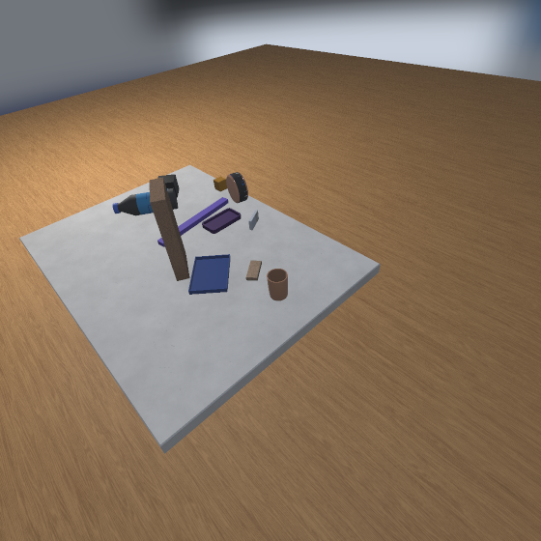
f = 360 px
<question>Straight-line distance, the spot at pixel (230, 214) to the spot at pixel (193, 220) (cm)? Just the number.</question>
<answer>10.3</answer>
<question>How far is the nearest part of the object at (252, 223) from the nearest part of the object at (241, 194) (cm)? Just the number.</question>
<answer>7.5</answer>
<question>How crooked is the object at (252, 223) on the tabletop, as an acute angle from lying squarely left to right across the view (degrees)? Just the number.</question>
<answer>73</answer>
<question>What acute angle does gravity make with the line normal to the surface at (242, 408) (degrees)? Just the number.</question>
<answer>0</answer>
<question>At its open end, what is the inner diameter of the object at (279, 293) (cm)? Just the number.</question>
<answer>3.9</answer>
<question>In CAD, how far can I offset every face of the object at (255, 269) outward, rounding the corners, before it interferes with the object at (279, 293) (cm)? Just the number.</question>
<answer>4.5</answer>
